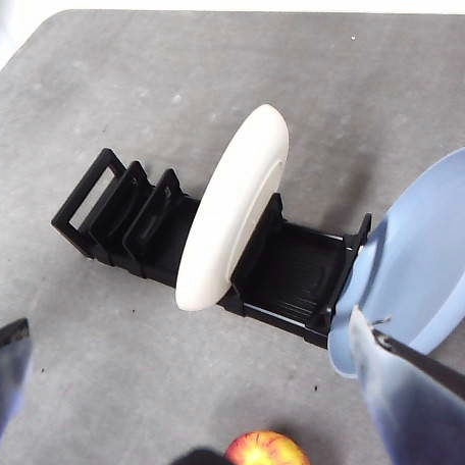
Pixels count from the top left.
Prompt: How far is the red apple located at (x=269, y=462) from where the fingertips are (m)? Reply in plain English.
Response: The distance from the fingertips to the red apple located at (x=269, y=462) is 0.257 m.

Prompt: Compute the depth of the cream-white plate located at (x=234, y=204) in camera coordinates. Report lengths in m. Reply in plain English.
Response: From the lens, the cream-white plate located at (x=234, y=204) is about 0.333 m away.

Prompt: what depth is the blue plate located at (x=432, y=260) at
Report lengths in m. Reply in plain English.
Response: Along the camera's viewing axis, the blue plate located at (x=432, y=260) is 0.356 m out.

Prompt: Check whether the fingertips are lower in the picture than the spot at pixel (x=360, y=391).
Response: No.

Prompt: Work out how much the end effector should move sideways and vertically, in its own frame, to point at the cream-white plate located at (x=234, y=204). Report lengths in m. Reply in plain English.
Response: To line the gripper up with the cream-white plate located at (x=234, y=204) in its own frame, it should move 0.028 m right and 0.022 m down.

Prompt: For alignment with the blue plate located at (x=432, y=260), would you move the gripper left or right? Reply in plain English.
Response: Relative to the gripper, the blue plate located at (x=432, y=260) is on the right.

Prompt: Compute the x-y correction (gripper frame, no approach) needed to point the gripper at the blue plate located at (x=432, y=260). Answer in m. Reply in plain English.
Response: The alignment correction needed for the blue plate located at (x=432, y=260) in the tool frame is 0.183 m right and 0.069 m down.

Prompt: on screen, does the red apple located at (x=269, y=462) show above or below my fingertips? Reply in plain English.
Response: In the image, the red apple located at (x=269, y=462) is below the fingertips.

